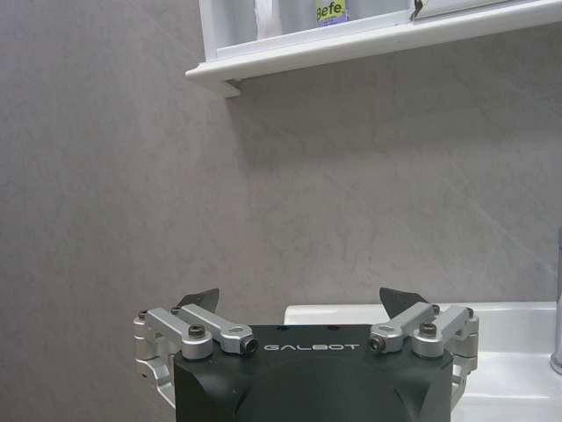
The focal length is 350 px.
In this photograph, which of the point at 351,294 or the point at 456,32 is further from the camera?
the point at 351,294

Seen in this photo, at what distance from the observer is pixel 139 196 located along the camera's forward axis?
25.99 inches

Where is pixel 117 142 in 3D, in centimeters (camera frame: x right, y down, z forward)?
(-31.5, -13.7, 65.8)

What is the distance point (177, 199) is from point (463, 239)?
1.603 feet

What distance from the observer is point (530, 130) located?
1.596 ft

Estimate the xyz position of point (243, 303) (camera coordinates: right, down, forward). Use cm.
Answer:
(-7.0, 16.3, 63.2)

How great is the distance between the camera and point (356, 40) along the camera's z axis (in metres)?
0.418

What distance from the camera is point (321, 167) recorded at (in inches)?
22.27

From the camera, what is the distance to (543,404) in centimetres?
41.3

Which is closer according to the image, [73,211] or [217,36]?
[217,36]

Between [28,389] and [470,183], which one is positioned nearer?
[470,183]

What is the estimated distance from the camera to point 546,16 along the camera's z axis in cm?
38.1

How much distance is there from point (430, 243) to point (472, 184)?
0.109m

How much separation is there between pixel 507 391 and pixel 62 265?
816 millimetres

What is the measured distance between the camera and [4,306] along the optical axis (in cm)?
78.8

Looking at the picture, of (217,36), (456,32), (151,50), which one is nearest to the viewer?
(456,32)

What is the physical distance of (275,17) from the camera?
1.572ft

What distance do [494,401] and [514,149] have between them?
342 mm

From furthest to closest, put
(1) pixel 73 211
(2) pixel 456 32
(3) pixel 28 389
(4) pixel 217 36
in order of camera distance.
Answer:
(3) pixel 28 389, (1) pixel 73 211, (4) pixel 217 36, (2) pixel 456 32

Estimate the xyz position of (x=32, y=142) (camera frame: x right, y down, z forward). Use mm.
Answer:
(-515, -148, 708)

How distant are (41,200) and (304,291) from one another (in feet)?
1.906

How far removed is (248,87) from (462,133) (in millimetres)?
345

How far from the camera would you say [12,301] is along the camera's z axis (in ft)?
2.557
